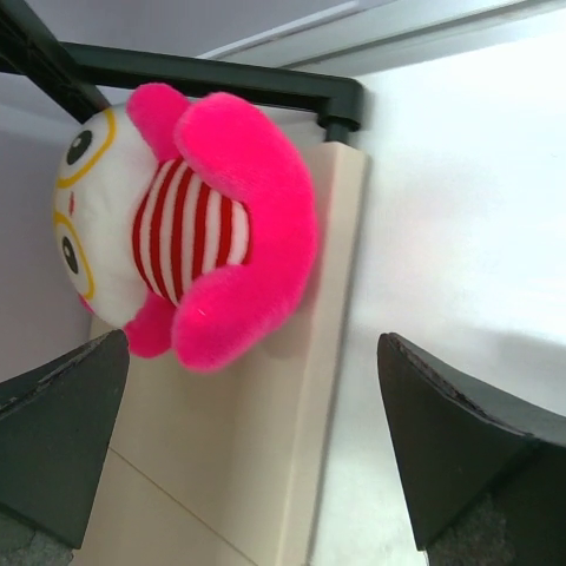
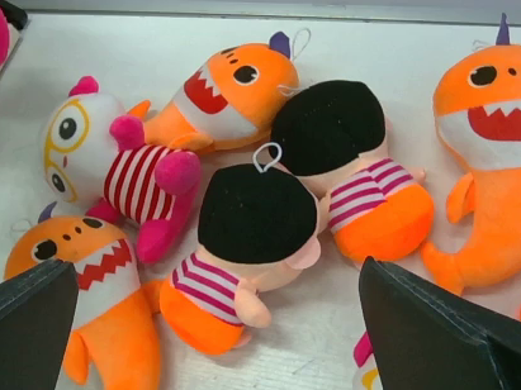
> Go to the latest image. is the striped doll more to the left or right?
Left.
